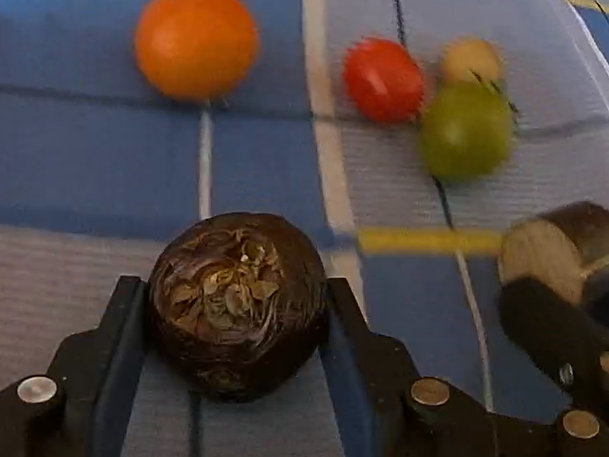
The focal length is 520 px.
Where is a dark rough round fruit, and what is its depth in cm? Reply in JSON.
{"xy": [236, 311], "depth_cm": 9.9}
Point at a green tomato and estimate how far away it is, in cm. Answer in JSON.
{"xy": [467, 120], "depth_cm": 14.7}
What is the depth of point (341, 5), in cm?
19.8
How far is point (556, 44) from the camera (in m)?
0.208
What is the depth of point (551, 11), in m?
0.221
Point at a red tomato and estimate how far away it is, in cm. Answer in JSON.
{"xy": [383, 78], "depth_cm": 16.3}
